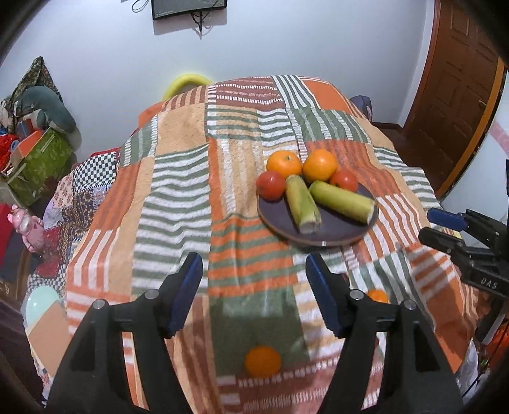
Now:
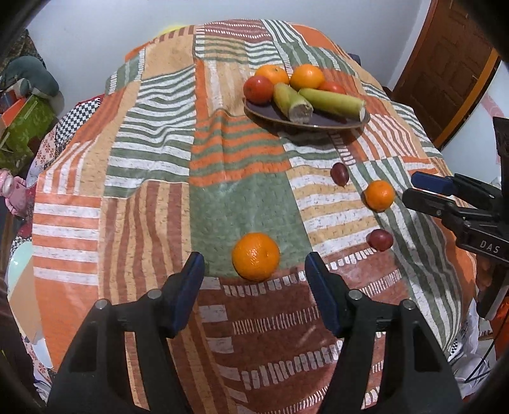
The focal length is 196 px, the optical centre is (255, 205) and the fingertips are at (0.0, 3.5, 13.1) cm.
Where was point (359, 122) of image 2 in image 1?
[366, 226]
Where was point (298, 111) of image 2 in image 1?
[307, 226]
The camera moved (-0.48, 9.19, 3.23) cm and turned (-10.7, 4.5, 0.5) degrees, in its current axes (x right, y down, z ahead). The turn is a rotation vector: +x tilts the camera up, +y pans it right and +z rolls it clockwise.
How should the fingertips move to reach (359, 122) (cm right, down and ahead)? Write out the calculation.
Same point in image 1: (366, 226)
Lens distortion: too large to triangulate
Estimated depth ≈ 22.0 cm
Right of the camera ≈ 14.0 cm
Down from the camera ≈ -11.1 cm
Offset = (right, down, depth) - fingertips = (14.0, -11.1, 22.0) - (0.0, 3.5, 13.1) = (14.0, -14.6, 8.9) cm
Is that point where the fingertips would close? no
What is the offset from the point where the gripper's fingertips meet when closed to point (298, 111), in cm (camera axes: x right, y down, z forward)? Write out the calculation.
Same point in image 1: (307, 226)
Lens distortion: too large to triangulate
Estimated depth ≈ 21.2 cm
Right of the camera ≈ 5.1 cm
Down from the camera ≈ -11.3 cm
Offset = (right, down, depth) - fingertips = (5.1, -11.3, 21.2) - (0.0, 3.5, 13.1) = (5.1, -14.8, 8.1) cm
Is that point where the fingertips would close? no
